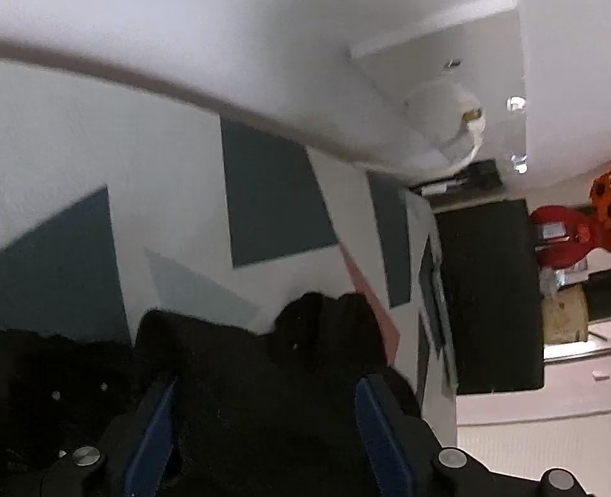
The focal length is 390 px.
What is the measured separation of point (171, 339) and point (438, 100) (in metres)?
0.21

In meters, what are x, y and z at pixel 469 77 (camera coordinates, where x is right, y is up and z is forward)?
(0.099, 0.102, 0.203)

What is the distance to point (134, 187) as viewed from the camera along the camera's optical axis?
0.14 meters

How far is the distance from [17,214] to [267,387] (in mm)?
122

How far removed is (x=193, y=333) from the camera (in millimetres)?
138

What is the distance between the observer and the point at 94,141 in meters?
0.13

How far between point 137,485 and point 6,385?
0.169 ft

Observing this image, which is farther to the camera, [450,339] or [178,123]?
[450,339]

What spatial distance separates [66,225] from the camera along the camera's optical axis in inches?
4.46

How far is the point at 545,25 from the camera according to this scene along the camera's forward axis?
15.1 centimetres

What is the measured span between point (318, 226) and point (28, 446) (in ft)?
0.69

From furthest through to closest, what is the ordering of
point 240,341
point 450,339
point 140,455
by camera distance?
1. point 450,339
2. point 240,341
3. point 140,455

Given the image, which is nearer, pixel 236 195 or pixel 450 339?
pixel 236 195

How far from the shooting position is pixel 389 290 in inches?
13.68

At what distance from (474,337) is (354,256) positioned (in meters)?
0.33

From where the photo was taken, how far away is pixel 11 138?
0.10 meters

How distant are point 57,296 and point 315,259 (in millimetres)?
164

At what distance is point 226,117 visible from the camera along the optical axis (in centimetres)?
20.4

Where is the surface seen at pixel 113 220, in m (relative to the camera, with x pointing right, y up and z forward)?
(-0.070, 0.011, 0.130)

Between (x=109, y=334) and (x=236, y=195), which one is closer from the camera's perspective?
(x=109, y=334)

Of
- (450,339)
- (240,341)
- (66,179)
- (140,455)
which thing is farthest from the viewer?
(450,339)

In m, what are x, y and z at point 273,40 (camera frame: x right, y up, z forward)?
(-0.011, 0.087, 0.147)

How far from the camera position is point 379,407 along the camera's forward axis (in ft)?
0.32
